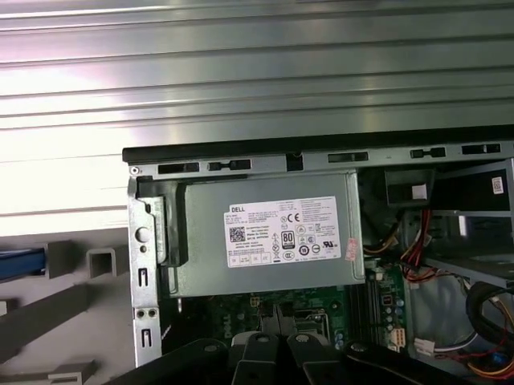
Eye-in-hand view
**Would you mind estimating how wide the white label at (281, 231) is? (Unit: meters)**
It measures about 0.042 m.

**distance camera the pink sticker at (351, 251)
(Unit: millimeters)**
216 mm from the camera.

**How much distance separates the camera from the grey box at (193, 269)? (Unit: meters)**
About 0.213 m.

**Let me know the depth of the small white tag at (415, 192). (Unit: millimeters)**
223 mm from the camera.

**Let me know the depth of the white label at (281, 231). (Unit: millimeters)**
Maybe 215 mm.

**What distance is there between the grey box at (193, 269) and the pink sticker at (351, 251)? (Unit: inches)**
It's about 4.2 in.

